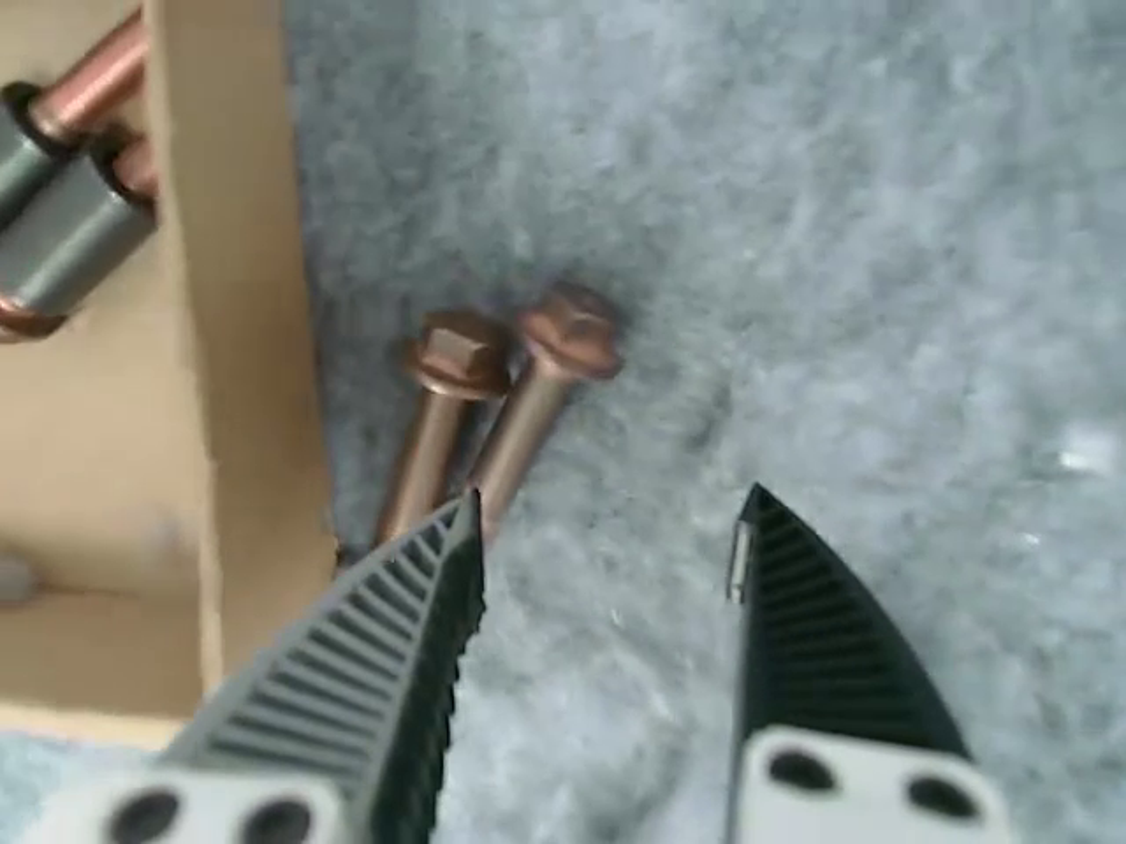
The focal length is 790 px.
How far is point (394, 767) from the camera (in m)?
0.082
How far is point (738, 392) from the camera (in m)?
0.149
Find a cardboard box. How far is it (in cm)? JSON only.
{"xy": [166, 482], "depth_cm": 18.8}
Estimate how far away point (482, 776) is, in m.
0.177
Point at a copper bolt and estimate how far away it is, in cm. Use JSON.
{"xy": [108, 74], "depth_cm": 15.4}
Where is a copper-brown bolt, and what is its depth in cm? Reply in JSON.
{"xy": [569, 329], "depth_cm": 13.9}
